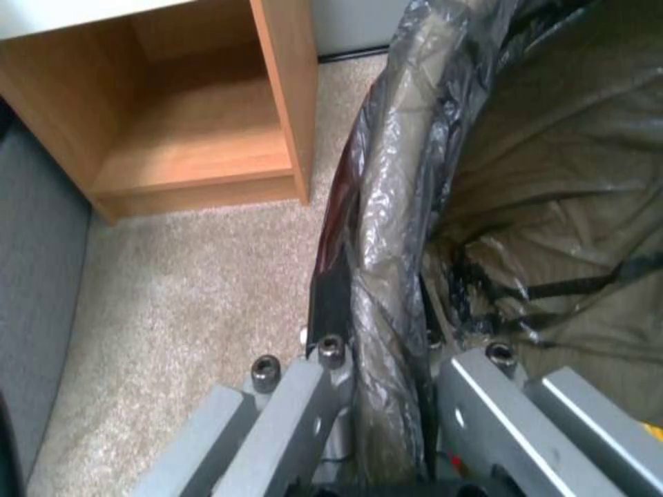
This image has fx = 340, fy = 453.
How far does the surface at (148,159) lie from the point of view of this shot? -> 60.9 centimeters
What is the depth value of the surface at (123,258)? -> 61.4 centimeters
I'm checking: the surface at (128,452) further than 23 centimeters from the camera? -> Yep
